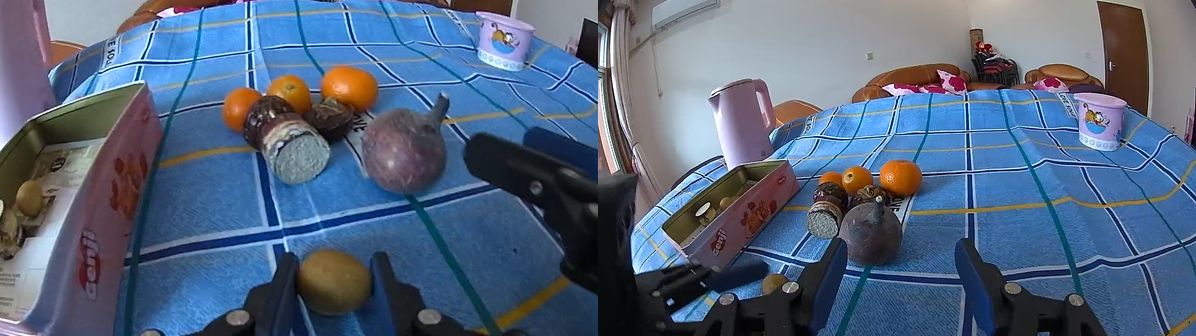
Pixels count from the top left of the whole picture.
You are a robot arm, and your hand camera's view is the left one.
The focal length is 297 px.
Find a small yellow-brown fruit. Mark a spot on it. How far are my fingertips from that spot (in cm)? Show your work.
Where the fingertips would meet: at (332, 263), depth ~ 13.1 cm
Small yellow-brown fruit: at (335, 280), depth ~ 10.1 cm
Forward = object depth - fingertip depth = 10.1 - 13.1 = -3.0 cm
Right of the fingertips ~ 0.1 cm
Down from the fingertips ~ -0.2 cm
Total distance = sqrt(forward**2 + right**2 + down**2) = sqrt((-3.0)**2 + 0.1**2 + (-0.2)**2) = 3.0 cm
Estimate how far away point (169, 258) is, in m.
0.127
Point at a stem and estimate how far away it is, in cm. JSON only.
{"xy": [404, 151], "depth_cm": 14.2}
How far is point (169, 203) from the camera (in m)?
0.155
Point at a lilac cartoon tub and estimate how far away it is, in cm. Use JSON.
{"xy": [504, 45], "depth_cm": 37.1}
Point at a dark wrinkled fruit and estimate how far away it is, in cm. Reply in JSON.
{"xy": [330, 115], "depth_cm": 19.7}
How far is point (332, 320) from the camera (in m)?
0.108
